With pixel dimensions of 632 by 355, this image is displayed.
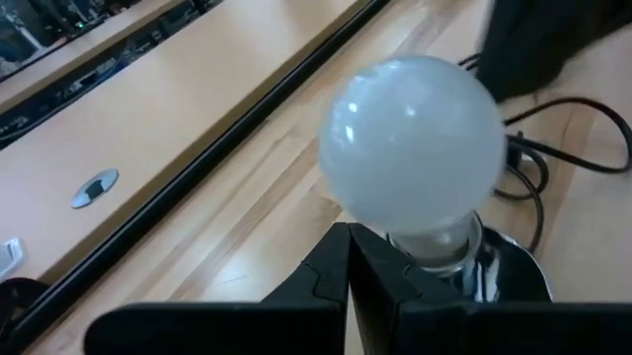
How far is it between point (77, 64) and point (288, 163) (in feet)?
4.685

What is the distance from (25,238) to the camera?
16.75 inches

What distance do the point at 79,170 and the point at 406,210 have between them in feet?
1.969

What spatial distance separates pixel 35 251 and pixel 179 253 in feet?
0.757

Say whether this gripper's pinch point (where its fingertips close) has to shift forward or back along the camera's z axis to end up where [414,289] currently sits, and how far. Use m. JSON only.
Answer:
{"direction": "back", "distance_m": 0.048}

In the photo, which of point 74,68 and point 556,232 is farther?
point 74,68

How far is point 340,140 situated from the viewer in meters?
0.104

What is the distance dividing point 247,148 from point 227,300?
19.4 centimetres

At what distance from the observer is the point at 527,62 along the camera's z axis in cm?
9.9

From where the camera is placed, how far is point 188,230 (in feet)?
1.069

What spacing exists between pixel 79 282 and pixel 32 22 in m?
2.592

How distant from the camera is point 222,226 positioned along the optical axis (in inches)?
12.19

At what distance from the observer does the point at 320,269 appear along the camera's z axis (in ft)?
0.230

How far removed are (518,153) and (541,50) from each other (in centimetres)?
16.3

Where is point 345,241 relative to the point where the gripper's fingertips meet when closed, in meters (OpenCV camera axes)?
(-0.003, -0.002, -0.021)

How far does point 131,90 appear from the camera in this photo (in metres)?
0.761

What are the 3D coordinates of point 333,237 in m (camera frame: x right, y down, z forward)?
(0.004, 0.016, 0.091)

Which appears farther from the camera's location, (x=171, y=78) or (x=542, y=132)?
(x=171, y=78)

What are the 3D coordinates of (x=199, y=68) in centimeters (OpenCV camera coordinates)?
(-25.3, -23.9, 67.8)

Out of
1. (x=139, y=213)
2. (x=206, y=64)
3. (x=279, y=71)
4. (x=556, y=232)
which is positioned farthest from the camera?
(x=206, y=64)

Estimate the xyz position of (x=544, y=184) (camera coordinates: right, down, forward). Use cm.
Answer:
(15.4, 0.3, 21.6)

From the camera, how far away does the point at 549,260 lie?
0.607 ft

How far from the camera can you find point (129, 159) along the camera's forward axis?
0.480 meters

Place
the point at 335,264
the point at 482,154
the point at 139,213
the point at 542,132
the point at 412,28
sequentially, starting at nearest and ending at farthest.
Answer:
the point at 335,264, the point at 482,154, the point at 542,132, the point at 139,213, the point at 412,28

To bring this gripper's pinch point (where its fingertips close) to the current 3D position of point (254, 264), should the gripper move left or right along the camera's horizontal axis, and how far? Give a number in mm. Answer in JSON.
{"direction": "left", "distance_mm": 63}

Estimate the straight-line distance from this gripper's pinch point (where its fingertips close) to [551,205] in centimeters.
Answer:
17.2

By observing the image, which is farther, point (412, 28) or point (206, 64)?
point (206, 64)
